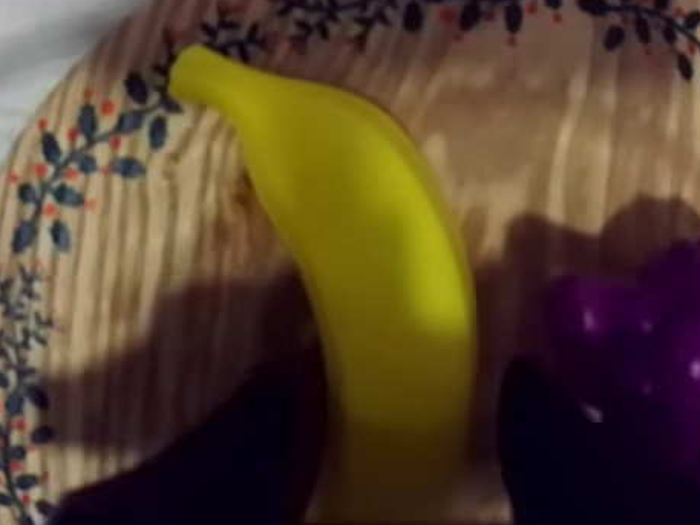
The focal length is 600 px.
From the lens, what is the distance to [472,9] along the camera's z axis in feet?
0.418

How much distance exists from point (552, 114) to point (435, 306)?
0.058 metres

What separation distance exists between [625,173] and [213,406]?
0.118 meters

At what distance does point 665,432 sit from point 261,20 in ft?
0.409

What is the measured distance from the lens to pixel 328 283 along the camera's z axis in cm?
11.8

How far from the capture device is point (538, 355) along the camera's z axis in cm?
14.4

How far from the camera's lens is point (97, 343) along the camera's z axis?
132 millimetres

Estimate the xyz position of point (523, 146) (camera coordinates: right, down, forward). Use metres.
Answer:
(0.041, -0.028, 0.136)

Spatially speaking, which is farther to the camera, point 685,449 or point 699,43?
point 699,43

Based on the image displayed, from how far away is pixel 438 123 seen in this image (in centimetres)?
13.3

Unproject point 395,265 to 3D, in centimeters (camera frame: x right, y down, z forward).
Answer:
(0.9, 0.1, 11.4)

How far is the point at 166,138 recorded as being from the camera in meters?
0.127

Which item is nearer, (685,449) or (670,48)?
(685,449)

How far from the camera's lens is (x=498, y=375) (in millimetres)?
144

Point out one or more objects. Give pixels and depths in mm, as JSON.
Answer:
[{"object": "banana", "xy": [348, 211], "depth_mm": 114}]

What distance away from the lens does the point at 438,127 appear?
5.23 inches

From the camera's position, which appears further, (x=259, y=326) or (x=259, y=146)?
(x=259, y=326)

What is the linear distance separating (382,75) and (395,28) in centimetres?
1.2
